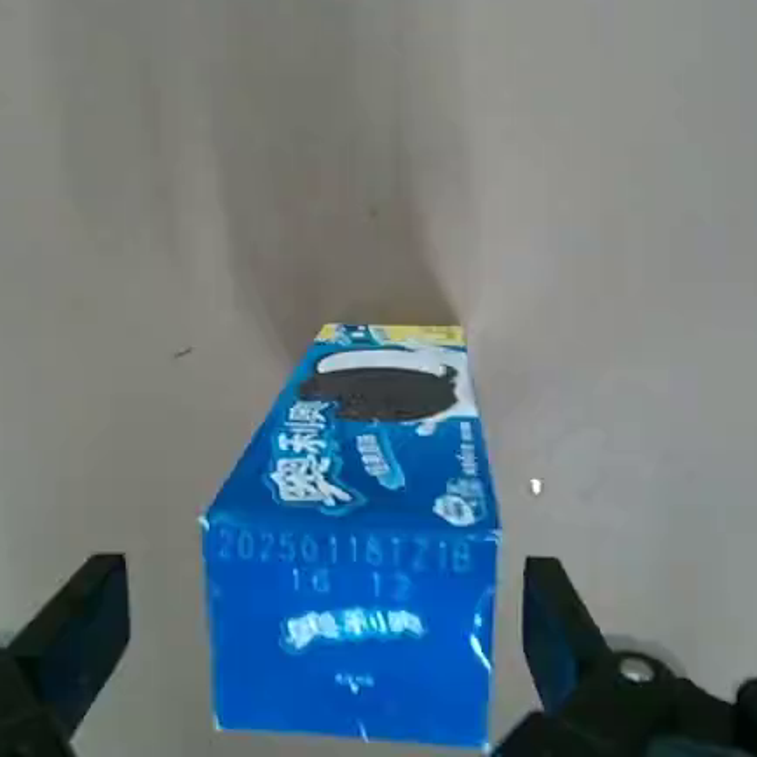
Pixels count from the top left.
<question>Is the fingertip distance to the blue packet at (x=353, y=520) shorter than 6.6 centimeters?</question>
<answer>yes</answer>
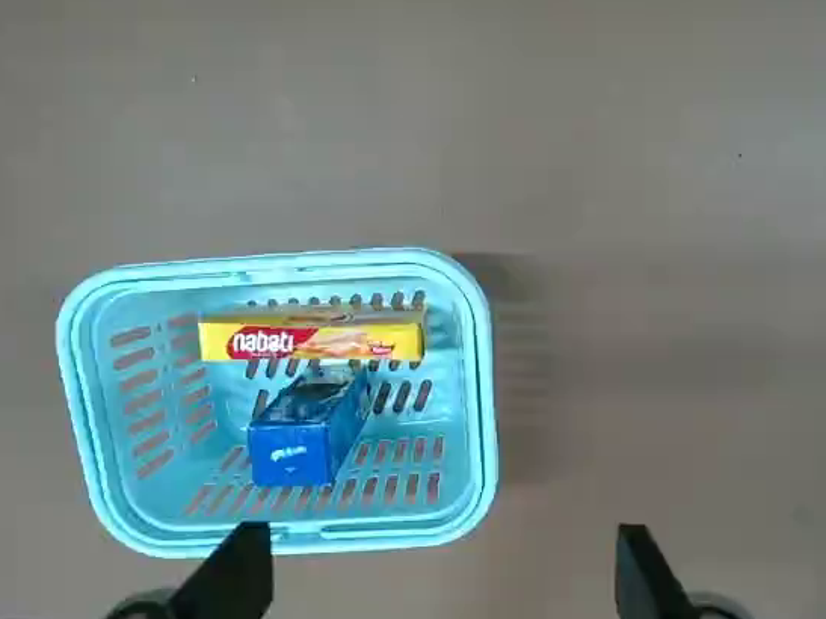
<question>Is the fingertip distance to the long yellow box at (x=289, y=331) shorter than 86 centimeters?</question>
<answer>yes</answer>
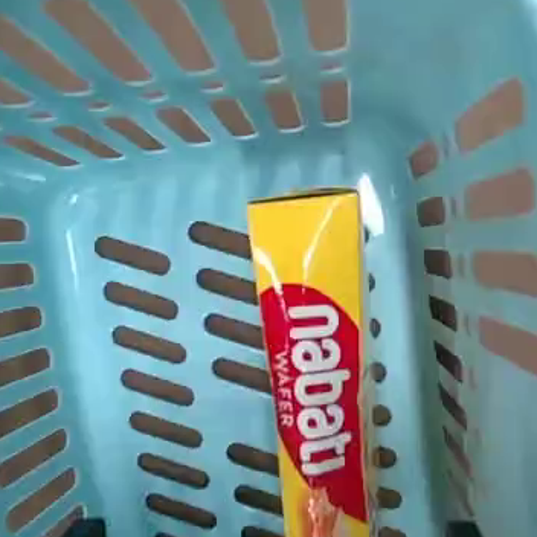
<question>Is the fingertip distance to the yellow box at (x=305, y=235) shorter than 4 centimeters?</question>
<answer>no</answer>
